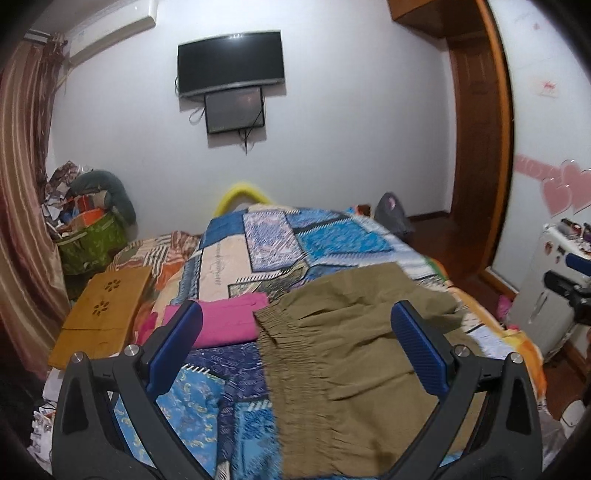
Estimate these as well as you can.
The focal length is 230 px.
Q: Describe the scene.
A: A gripper with dark arms and blue pads is over a bed in a bedroom, with clothing laid out on a patterned cover. A screen and an air conditioner are mounted on the pale walls, and a curtain hangs at the left. There is a wooden doorway on the right, with heart decorations on the wall beside it.
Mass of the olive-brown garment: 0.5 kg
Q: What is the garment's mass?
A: 0.5 kg
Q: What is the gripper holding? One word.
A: Nothing
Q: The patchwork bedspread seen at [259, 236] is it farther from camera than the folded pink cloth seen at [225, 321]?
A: yes
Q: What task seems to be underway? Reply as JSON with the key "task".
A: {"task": "folding or arranging clothes on a bed"}
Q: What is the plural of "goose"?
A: Geese
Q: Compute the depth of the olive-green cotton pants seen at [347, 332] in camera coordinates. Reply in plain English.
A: Judging by eye, the olive-green cotton pants seen at [347, 332] are 0.348 m from the camera.
